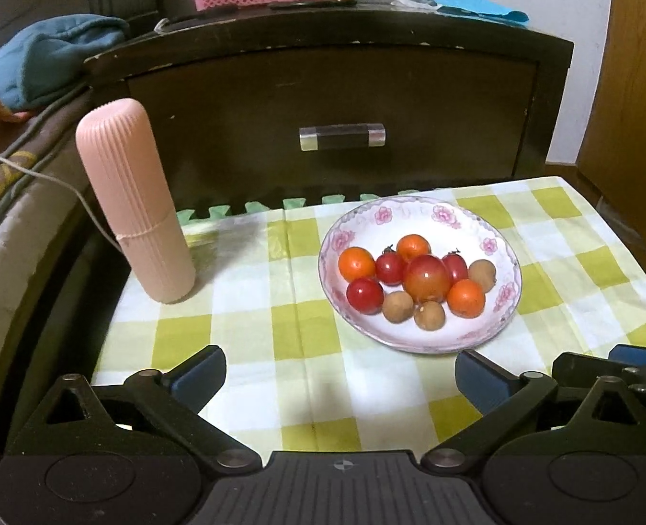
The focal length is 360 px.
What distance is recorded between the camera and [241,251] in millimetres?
366

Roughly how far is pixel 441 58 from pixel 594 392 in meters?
0.34

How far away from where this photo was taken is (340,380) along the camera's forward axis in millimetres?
264

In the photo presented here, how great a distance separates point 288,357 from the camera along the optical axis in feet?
0.92

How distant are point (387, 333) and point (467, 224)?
0.15m

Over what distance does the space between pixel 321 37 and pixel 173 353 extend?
0.32 metres

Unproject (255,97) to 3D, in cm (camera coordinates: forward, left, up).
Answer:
(33.2, 7.0, 16.7)

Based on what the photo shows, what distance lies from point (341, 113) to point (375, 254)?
151mm

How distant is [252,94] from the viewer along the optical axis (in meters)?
0.33

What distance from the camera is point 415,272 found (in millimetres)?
282

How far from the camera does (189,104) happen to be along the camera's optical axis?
329 millimetres

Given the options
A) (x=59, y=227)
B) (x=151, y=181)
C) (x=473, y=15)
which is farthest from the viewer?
(x=473, y=15)

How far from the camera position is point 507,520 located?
3.9 centimetres

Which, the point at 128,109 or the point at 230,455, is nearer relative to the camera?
the point at 230,455

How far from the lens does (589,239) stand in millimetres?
338

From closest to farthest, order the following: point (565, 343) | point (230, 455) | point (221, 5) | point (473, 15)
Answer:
point (230, 455) < point (565, 343) < point (473, 15) < point (221, 5)

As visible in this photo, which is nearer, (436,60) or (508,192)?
(436,60)

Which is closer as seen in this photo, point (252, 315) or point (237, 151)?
point (252, 315)

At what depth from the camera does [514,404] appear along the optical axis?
7.5cm

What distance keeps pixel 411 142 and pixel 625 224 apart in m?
0.69

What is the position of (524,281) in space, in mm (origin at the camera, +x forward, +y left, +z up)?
(314, -198, -18)

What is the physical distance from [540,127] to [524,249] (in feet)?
0.53

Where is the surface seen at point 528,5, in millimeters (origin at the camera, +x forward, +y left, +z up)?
(542, -445, 579)
